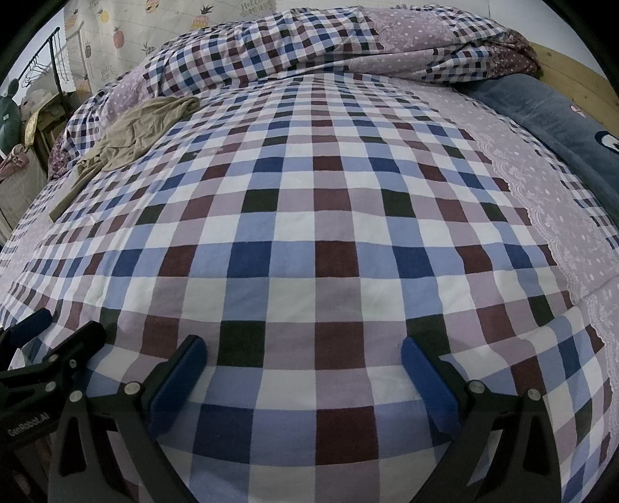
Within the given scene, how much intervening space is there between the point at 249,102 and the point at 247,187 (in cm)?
29.6

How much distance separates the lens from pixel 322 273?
13.0 cm

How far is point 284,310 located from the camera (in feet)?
0.389

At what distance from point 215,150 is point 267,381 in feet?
0.774

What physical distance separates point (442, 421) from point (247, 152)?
24.8cm

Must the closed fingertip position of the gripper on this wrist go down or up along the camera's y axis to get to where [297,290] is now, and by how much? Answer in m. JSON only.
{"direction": "up", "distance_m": 0.024}

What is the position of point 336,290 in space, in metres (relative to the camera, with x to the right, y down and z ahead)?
(0.016, 0.012, 0.124)

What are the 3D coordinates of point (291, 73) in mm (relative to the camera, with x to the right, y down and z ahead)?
(-38, -497, 459)

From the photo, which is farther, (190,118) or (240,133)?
(190,118)

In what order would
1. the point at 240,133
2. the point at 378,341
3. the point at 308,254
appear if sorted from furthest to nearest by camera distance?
1. the point at 240,133
2. the point at 308,254
3. the point at 378,341

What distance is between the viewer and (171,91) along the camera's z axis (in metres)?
0.448

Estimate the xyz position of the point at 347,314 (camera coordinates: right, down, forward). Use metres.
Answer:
(0.021, 0.024, 0.116)

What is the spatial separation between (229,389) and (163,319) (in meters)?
0.057

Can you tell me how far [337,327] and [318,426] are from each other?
4.8cm

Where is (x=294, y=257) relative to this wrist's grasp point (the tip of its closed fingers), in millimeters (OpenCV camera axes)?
(-7, -42, 6)

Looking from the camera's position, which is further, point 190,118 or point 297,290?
point 190,118

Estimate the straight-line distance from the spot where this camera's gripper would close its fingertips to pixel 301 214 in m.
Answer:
0.075

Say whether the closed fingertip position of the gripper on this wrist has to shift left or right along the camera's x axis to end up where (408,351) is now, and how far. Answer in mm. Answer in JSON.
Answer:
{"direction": "right", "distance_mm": 45}

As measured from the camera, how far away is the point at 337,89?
1.181 ft

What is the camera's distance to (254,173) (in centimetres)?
18.4

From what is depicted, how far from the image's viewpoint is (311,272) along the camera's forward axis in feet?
0.428

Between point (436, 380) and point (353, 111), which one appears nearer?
point (436, 380)

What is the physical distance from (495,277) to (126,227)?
290mm

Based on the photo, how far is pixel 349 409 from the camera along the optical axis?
0.276ft

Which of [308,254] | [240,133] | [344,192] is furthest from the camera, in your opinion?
[240,133]

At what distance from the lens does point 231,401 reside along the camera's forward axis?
90 mm

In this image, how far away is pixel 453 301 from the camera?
115mm
